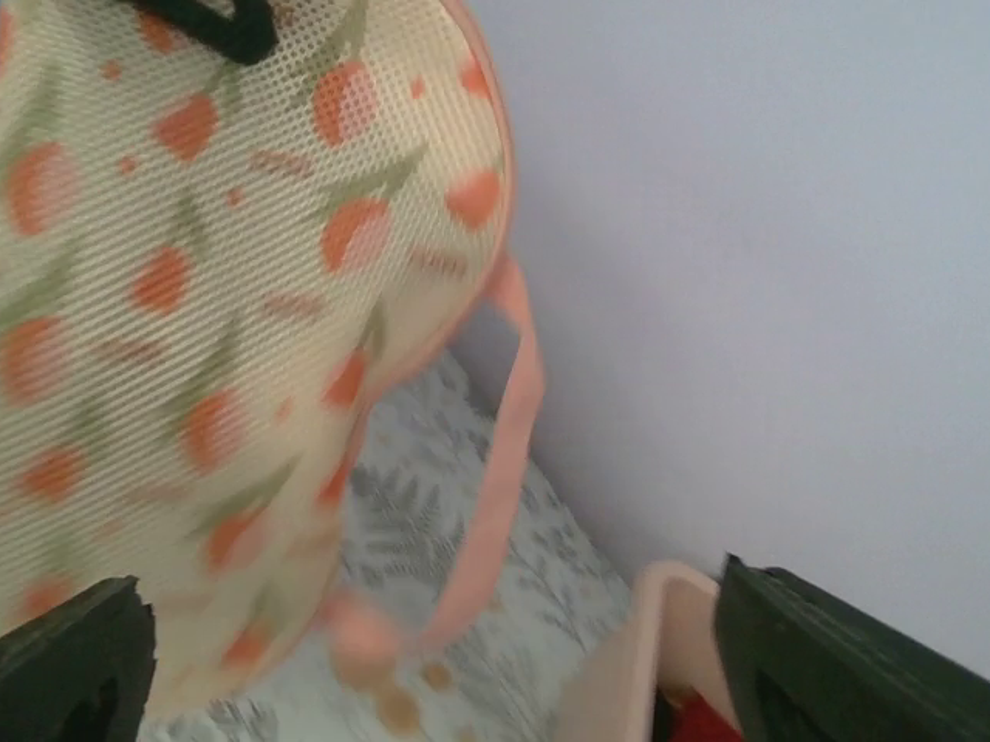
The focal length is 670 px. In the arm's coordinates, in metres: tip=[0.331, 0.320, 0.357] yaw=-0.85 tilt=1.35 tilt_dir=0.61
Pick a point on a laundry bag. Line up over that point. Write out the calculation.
Laundry bag: at (228, 255)
Where the gripper would land: below the image
Offset right in the image ≈ -0.057 m
Offset up in the image ≈ 0.139 m
Image right, in the arm's axes = (cos(yaw), sin(yaw)) = (cos(-0.85), sin(-0.85)) = (0.660, -0.751)
Image up, in the arm's axes = (-sin(yaw), cos(yaw)) = (0.751, 0.660)
Move = offset right × image right + offset up × image up = -0.057 × (0.660, -0.751) + 0.139 × (0.751, 0.660) = (0.067, 0.135) m
Goal = tip + move = (0.331, 0.320) + (0.067, 0.135) = (0.398, 0.455) m
Length of the move = √(0.067² + 0.135²) = 0.151 m
Already lined up (within 0.02 m)? 0.151 ≥ 0.02, so no
